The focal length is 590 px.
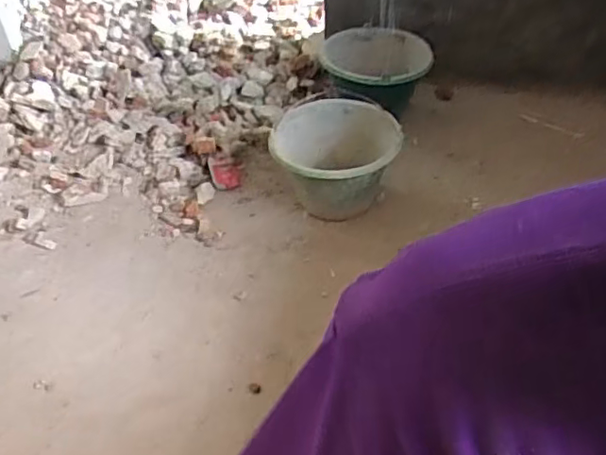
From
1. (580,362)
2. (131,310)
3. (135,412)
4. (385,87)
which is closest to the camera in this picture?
(580,362)

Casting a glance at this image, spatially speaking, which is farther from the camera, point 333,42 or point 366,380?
point 333,42

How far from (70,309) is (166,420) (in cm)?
30.8

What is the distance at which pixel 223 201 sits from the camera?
1.331 metres

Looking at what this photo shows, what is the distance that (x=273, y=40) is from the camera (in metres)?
1.736

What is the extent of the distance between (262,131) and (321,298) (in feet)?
1.666

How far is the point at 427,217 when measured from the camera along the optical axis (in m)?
1.305

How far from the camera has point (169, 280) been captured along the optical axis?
116.2 cm

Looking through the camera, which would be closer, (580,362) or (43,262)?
(580,362)

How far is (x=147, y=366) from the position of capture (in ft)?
3.357

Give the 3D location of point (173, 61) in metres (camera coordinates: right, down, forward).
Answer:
(-0.361, -0.460, 1.626)

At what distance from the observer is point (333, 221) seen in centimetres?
126.7

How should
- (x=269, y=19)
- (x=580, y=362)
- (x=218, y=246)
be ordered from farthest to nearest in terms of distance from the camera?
1. (x=269, y=19)
2. (x=218, y=246)
3. (x=580, y=362)

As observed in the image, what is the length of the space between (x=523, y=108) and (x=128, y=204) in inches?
39.77

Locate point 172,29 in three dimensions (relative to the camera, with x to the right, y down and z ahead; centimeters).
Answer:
(-37.6, -56.9, 168.2)

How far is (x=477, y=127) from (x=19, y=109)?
3.889 ft

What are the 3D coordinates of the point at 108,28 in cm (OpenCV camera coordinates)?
(-54.3, -55.3, 162.9)

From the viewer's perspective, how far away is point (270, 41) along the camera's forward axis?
5.703ft

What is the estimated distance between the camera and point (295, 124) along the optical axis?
4.134 feet

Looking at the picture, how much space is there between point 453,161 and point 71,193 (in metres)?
0.909

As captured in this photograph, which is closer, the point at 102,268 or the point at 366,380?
the point at 366,380

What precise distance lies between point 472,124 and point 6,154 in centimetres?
118.5

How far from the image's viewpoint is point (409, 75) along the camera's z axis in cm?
135.5
